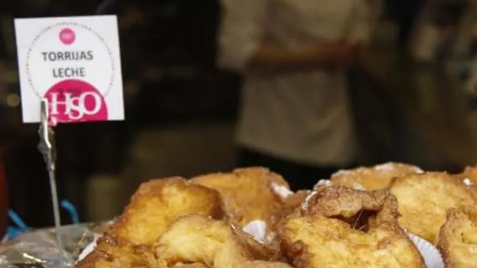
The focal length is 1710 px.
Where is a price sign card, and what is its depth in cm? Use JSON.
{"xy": [70, 68], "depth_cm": 85.5}
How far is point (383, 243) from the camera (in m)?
0.820
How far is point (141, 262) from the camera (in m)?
0.846
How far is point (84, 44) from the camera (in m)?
0.856
